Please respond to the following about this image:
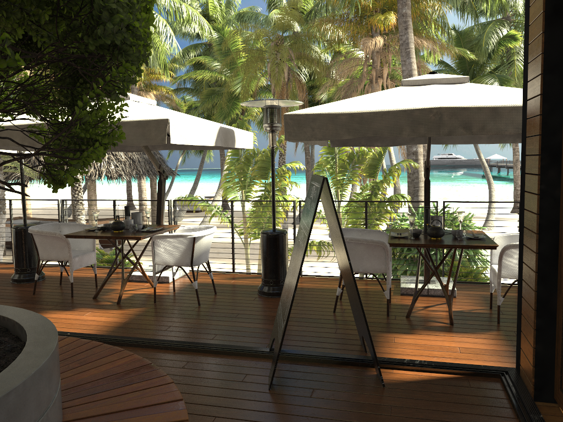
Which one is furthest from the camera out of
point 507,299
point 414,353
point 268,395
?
point 507,299

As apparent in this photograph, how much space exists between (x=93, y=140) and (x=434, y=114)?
2.48 m

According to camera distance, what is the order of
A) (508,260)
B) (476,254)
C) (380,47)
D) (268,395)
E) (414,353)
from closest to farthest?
1. (268,395)
2. (414,353)
3. (508,260)
4. (476,254)
5. (380,47)

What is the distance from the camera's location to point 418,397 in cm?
307

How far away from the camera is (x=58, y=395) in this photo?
177cm

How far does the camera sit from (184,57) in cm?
3414

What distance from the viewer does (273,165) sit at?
213 inches

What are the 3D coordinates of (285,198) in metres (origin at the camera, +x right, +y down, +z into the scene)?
(0.08, -0.06, 10.04)

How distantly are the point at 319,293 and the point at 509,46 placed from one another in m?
30.8

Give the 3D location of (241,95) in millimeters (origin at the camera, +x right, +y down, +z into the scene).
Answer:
(-1818, -4854, 22232)

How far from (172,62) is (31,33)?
3364 cm

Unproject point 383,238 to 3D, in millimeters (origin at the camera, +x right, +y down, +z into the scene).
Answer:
(1064, 381, 5087)

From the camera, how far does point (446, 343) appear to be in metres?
3.96

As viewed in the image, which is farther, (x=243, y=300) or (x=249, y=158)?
(x=249, y=158)

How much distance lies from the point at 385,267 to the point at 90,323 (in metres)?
2.84

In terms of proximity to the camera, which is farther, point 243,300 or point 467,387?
point 243,300

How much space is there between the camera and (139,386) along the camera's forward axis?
84.4 inches

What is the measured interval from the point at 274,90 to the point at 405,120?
1642 cm

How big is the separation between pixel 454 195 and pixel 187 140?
168ft

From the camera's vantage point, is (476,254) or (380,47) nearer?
(476,254)

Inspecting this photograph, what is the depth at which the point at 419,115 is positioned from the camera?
11.8 feet

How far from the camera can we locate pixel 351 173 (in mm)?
12047

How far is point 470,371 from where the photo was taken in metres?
3.36
